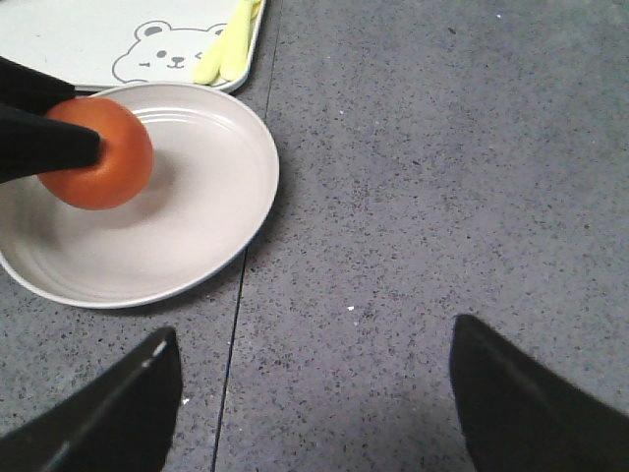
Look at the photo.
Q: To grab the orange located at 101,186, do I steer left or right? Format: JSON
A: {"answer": "left"}
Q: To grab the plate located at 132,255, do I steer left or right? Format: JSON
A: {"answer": "left"}
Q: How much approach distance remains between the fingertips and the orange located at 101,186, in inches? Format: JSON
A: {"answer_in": 7.1}
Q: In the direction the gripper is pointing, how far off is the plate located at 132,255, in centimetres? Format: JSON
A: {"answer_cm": 20.3}
